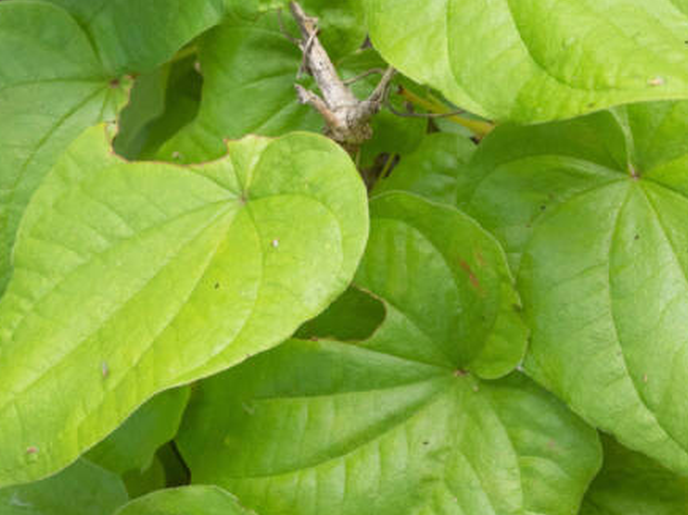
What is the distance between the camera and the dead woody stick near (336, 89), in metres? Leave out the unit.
0.329

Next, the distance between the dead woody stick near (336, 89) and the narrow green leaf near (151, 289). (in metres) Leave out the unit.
0.064

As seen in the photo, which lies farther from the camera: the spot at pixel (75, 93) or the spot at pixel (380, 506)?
spot at pixel (75, 93)

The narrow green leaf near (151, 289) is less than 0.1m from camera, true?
No

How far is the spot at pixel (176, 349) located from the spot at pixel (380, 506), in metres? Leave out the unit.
0.060

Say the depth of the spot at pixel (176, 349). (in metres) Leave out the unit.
0.283

